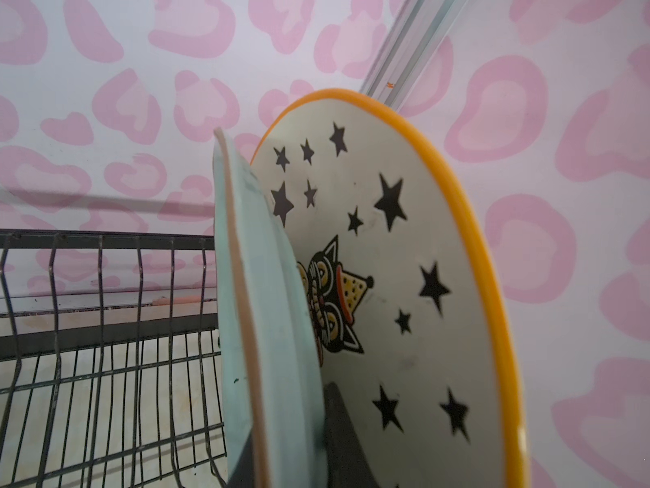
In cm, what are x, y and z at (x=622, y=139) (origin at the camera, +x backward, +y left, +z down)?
(-16.8, -16.3, -5.4)

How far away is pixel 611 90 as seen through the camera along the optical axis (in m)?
0.17

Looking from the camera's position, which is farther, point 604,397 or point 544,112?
point 544,112

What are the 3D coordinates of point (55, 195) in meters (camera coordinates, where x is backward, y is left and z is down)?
(-0.258, 0.281, -0.047)

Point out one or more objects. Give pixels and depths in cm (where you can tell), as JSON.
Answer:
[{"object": "starry orange-rimmed plate", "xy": [418, 253], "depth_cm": 8.6}, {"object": "pale blue flowered plate", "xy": [250, 296]}]

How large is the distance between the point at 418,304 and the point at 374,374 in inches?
1.53

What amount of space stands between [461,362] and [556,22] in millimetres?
229

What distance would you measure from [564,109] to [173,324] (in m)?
0.42

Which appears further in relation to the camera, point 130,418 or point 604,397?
point 130,418

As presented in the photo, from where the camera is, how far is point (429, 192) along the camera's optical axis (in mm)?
78

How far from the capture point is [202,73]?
228mm

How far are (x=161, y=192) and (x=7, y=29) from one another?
15.9 cm

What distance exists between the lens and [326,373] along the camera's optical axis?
0.453 ft

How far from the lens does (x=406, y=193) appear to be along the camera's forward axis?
0.09m

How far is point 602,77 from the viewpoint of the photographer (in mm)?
174

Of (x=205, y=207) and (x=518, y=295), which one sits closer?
(x=518, y=295)

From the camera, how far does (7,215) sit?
25.4 centimetres

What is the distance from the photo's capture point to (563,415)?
0.618 ft
